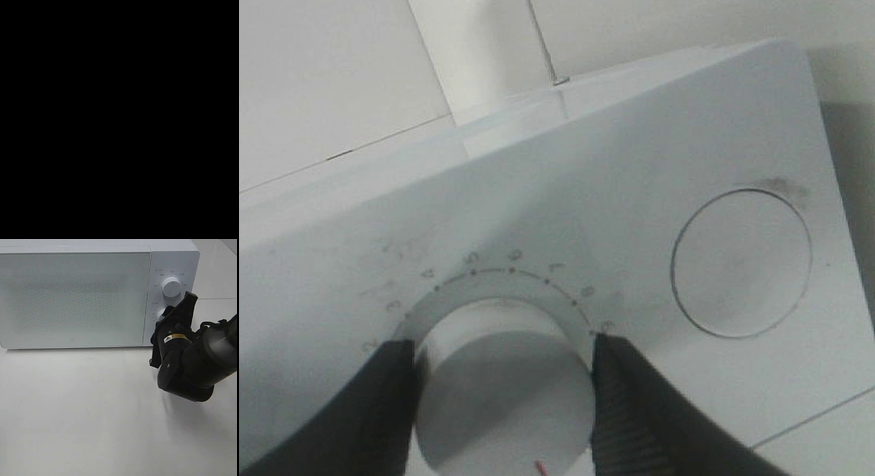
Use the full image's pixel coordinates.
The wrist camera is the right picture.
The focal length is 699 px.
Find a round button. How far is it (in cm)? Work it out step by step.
Location: (740, 262)
Edges: (688, 318), (794, 211)
Apparent span = sqrt((794 - 688)^2 + (318 - 211)^2) = 151 px
Real span ≈ 3.5 cm
Depth = focal length * real span / apparent span = 699 * 3.5 / 151 = 16.2 cm
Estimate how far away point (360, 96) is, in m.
0.714
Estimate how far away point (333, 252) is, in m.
0.142
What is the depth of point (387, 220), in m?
0.143
